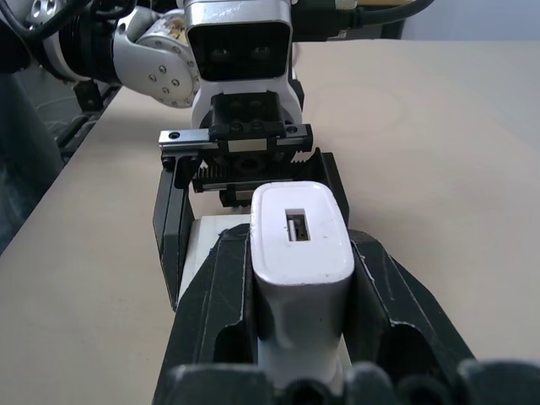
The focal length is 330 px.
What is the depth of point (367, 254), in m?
0.08
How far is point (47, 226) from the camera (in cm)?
20.7
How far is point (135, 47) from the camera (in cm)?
22.9
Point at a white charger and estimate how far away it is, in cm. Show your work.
Position in the image: (302, 261)
Edges: (258, 286), (348, 286)
Apparent size = 348 − 258 = 90 px
Physical size ≈ 1.9 cm
Distance from the camera = focal length × physical size / apparent size = 330 × 1.9 / 90 = 7.0 cm
